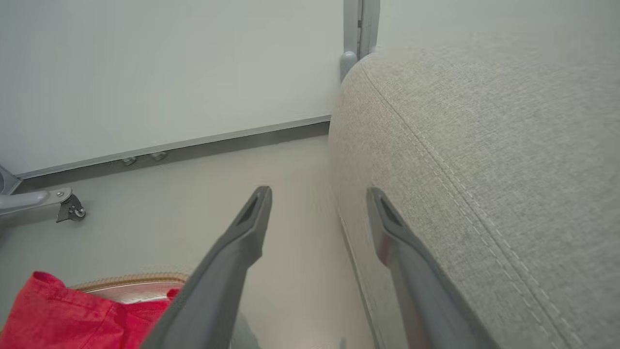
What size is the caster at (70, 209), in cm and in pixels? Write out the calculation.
Real span ≈ 5.9 cm
Edge pixels: (69, 195), (71, 219)
Apparent span = √((71 − 69)² + (219 − 195)²) = 24 px
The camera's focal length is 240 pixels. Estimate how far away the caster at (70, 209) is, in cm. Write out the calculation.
Distance from the camera = focal length × real span ÷ apparent span = 240 × 5.9 ÷ 24 = 59.0 cm
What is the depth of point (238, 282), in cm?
7.5
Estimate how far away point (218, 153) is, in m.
0.703
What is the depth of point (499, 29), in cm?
24.5
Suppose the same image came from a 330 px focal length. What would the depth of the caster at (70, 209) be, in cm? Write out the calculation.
Distance from the camera = focal length × real span ÷ apparent span = 330 × 5.9 ÷ 24 = 81.1 cm
